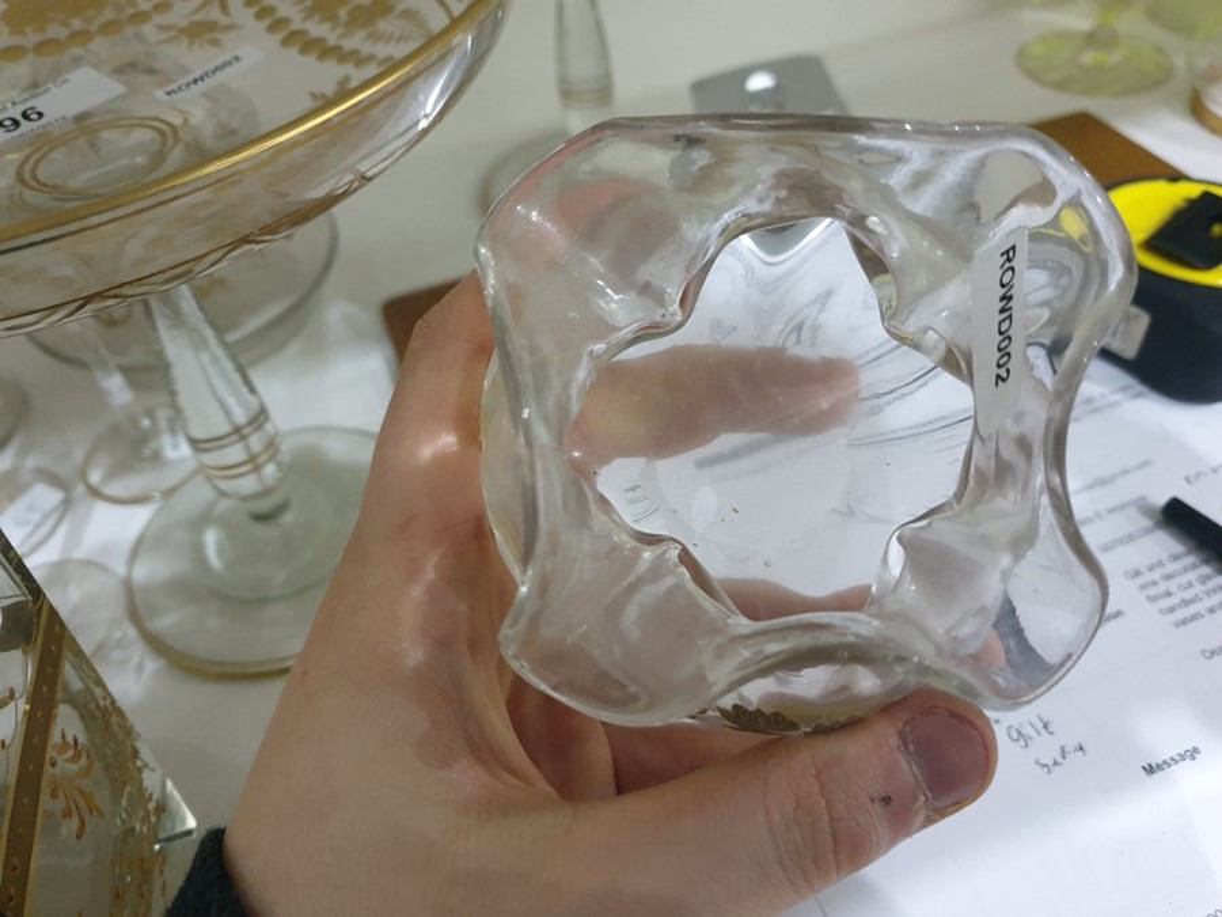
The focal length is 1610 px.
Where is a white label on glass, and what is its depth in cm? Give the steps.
Pixel: (1000, 329)
Endpoints: (991, 432), (1005, 237)
Size in the image = √((1005 − 991)² + (432 − 237)²) = 196 px
Physical size ≈ 2.5 cm
Distance from the camera = focal length × physical size ÷ size in the image = 1610 × 2.5 ÷ 196 = 20.5 cm
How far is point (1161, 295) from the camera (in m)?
0.294
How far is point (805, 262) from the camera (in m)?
0.249
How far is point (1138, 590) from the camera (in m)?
0.274
